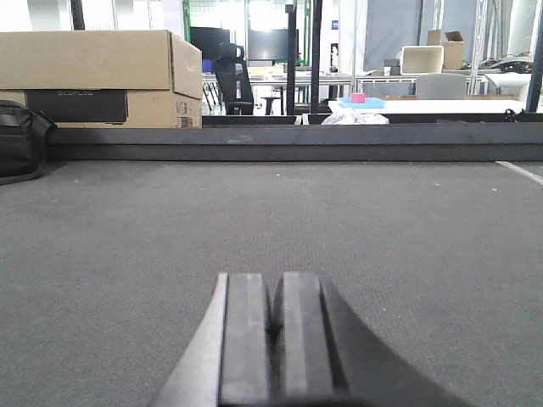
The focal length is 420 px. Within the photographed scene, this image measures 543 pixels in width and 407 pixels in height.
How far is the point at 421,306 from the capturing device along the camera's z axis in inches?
15.72

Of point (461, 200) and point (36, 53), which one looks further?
point (36, 53)

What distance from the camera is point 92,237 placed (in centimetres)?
56.5

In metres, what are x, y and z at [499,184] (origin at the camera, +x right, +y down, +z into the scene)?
(0.405, -0.012, 0.753)

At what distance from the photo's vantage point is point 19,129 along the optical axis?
85.0 cm

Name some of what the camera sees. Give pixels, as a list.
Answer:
- white table (441, 107)

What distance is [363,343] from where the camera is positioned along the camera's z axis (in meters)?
0.08

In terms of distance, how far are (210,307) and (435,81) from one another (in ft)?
9.84

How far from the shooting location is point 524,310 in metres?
0.39

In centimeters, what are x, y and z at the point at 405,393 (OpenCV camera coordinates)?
(2.2, 3.3, 6.9)

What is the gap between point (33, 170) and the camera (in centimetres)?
86.9

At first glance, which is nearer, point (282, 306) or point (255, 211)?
point (282, 306)

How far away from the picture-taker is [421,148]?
90.8cm

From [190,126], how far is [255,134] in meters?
0.21

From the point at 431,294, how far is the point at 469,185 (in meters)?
0.40

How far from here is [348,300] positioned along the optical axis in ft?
1.34

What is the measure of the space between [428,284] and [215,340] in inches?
15.60

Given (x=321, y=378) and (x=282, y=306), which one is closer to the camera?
(x=321, y=378)
